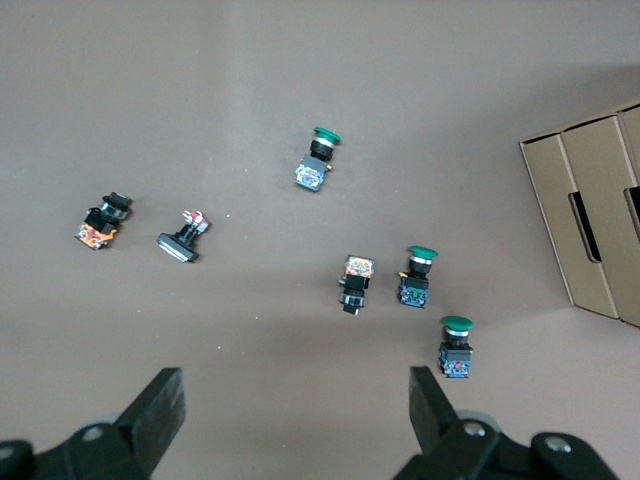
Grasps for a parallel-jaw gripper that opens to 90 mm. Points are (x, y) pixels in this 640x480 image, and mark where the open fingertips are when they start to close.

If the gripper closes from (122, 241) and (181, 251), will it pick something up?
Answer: No

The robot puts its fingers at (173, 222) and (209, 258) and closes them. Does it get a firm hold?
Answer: Yes

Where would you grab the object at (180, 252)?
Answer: [[185, 204], [196, 267]]

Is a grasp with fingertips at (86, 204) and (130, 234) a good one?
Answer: Yes

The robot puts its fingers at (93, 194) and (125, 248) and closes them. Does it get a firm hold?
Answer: Yes

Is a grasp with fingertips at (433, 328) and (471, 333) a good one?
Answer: Yes

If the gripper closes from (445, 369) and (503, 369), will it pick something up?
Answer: No

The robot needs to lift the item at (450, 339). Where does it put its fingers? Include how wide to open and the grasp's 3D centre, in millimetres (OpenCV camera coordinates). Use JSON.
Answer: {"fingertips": [[433, 343], [475, 346]], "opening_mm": 58, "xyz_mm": [181, 142, 530]}

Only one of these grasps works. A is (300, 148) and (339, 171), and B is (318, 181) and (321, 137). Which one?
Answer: A

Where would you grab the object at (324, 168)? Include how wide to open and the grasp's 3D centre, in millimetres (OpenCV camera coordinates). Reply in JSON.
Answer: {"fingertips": [[299, 151], [338, 170]], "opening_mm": 58, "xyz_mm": [-5, -106, 513]}

